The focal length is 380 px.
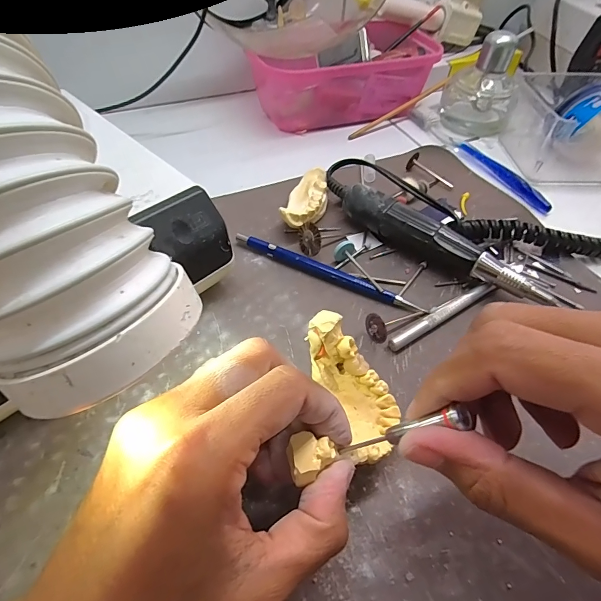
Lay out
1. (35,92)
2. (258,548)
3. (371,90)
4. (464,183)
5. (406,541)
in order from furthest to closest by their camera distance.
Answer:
(371,90)
(464,183)
(406,541)
(258,548)
(35,92)

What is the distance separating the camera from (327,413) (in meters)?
0.144

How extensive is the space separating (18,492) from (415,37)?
52.1 centimetres

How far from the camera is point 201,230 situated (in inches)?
8.23

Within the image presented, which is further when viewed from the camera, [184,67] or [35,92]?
[184,67]

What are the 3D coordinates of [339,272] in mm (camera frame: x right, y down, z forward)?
(27, -19, 256)

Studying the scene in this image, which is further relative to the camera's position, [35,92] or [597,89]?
[597,89]

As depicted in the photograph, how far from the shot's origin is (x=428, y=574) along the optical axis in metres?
0.160

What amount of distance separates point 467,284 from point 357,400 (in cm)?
12.8

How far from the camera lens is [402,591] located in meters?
0.156

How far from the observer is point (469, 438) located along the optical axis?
115mm

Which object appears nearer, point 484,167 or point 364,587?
point 364,587

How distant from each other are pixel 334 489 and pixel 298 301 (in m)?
0.130

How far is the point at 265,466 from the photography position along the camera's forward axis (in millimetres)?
165

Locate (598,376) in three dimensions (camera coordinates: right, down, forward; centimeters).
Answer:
(7.2, 1.8, 9.0)

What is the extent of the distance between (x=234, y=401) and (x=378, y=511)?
0.332ft

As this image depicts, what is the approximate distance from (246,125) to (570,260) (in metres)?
0.324

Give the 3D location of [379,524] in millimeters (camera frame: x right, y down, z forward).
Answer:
(36, 102, 171)

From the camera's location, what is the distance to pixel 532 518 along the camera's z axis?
0.106m

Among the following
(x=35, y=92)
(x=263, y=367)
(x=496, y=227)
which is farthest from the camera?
(x=496, y=227)

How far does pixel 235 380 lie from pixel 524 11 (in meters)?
0.626

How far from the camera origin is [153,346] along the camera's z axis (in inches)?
4.14

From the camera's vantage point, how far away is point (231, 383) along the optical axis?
13.6 cm
